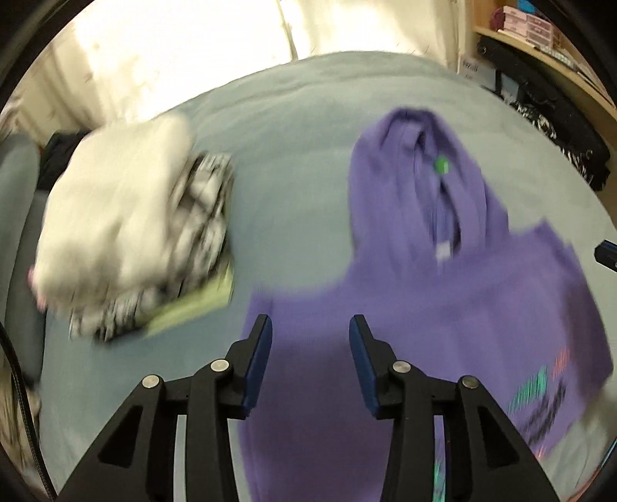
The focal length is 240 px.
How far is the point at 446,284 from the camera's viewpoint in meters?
0.219

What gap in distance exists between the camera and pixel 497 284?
0.672 ft

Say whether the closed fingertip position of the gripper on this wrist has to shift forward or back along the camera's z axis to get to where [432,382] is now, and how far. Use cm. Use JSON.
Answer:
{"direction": "back", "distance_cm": 6.2}

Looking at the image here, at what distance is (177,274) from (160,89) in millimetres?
1034

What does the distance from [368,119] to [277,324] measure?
16.45 inches

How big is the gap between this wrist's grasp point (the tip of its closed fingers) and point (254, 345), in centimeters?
4.5

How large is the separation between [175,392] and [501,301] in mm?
292

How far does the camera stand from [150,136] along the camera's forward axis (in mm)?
243

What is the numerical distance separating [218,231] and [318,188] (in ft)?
0.511

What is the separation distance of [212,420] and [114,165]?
0.302 m

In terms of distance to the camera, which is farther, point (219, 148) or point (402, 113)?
point (219, 148)

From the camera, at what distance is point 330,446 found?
17.1 cm

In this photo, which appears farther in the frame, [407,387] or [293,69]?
[293,69]

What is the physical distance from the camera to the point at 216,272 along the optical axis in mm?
252

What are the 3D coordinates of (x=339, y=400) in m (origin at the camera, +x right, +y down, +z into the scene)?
(0.030, 0.128, 0.195)

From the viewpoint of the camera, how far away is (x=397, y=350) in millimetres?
201

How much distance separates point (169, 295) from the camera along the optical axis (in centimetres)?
23.0

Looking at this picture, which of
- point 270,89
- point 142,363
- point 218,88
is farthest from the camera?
point 218,88

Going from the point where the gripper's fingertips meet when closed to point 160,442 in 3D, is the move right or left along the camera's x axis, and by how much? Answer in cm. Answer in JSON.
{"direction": "left", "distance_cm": 4.3}

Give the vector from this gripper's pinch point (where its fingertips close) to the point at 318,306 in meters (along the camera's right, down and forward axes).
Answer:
(0.012, 0.010, 0.112)

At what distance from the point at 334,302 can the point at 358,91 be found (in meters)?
0.537

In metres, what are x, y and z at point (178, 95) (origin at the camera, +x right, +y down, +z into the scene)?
(-0.564, -0.729, 0.740)

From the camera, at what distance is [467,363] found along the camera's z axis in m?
0.178

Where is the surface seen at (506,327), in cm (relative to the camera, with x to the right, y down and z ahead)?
(21.4, 7.0, 18.2)

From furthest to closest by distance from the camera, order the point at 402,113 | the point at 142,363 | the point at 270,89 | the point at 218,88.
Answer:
the point at 218,88
the point at 270,89
the point at 402,113
the point at 142,363

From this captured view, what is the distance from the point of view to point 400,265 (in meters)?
0.250
